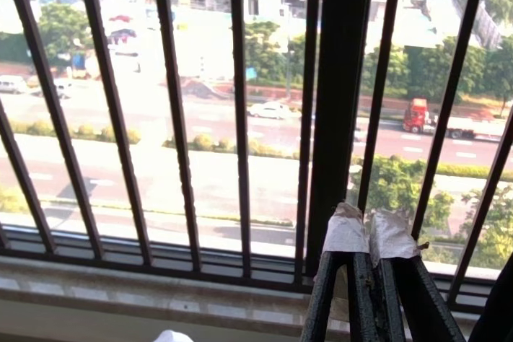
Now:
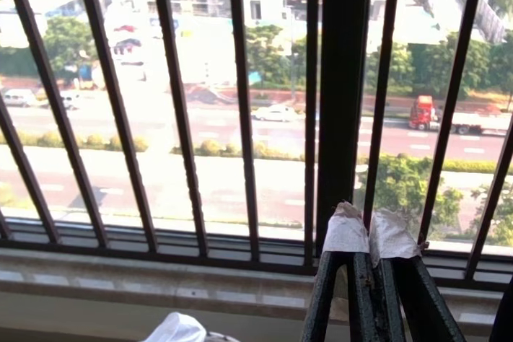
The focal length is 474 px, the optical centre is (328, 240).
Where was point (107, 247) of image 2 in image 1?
[103, 258]
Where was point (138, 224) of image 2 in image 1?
[133, 235]
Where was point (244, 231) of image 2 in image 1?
[237, 246]
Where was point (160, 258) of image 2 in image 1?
[154, 271]
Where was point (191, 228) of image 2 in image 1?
[185, 241]
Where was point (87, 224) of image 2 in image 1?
[83, 234]
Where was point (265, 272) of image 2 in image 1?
[256, 288]
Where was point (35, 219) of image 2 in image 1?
[32, 228]
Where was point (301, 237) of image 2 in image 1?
[291, 253]
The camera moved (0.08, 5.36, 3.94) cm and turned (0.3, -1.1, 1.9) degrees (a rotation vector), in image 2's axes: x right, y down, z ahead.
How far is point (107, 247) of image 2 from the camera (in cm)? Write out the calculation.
In image 1: (103, 258)
Lens distortion: small
Without the rotation = (103, 258) rotated by (-0.3, 1.1, -1.9) degrees = (115, 268)
Shift in y = 268 - 247 = 21 px
Pixels from centre = 268 - 240 = 28 px
Depth = (focal length · move down - pixels from centre · move ahead) / shift = (474 · 5.36 - 28 · 3.94) / 21 = (2540.64 - 110.32) / 21 = 2430.32 / 21 = 115.7 cm
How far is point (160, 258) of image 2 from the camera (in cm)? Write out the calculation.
In image 1: (154, 271)
Lens distortion: small
Without the rotation = (154, 271) rotated by (-0.3, 1.1, -1.9) degrees = (165, 279)
Shift in y = 279 - 258 = 21 px
Pixels from centre = 279 - 240 = 39 px
Depth = (focal length · move down - pixels from centre · move ahead) / shift = (474 · 5.36 - 39 · 3.94) / 21 = (2540.64 - 153.66) / 21 = 2386.98 / 21 = 113.7 cm
